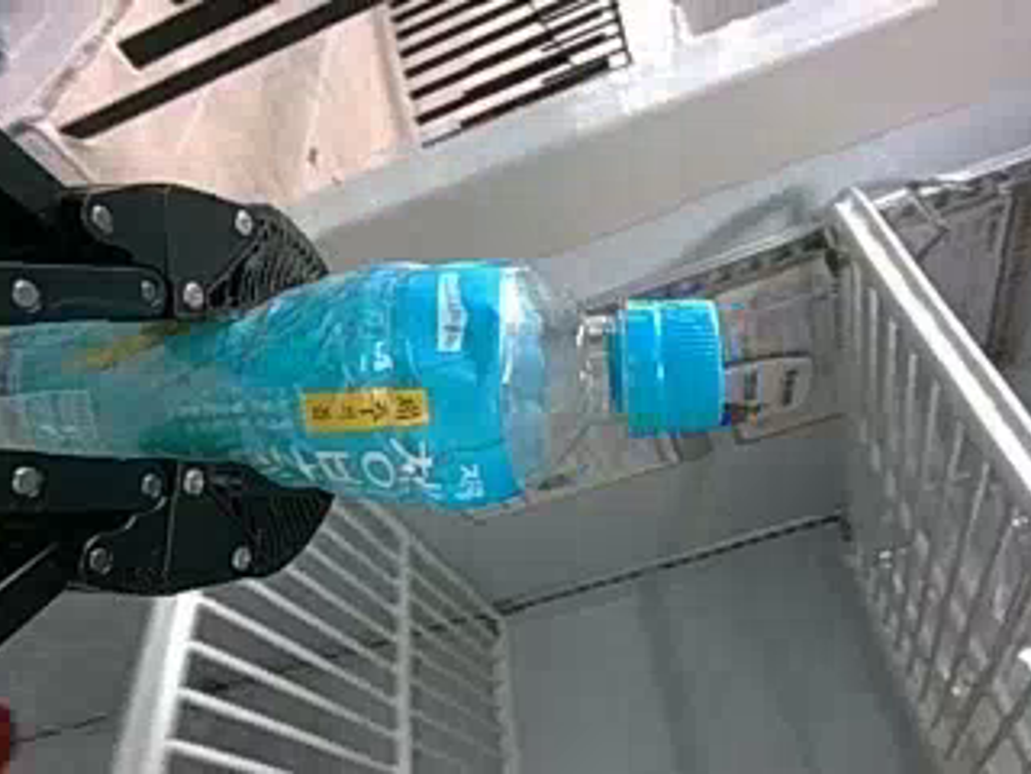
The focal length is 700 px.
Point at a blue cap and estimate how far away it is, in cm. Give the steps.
Position in the image: (668, 349)
Edge pixels: (668, 301), (668, 430)
Apparent span = 430 - 301 = 129 px
Physical span ≈ 2.1 cm
Depth = focal length * physical span / apparent span = 700 * 2.1 / 129 = 11.4 cm
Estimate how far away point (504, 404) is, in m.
0.109
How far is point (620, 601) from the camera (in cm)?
55.7
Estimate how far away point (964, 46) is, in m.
0.259
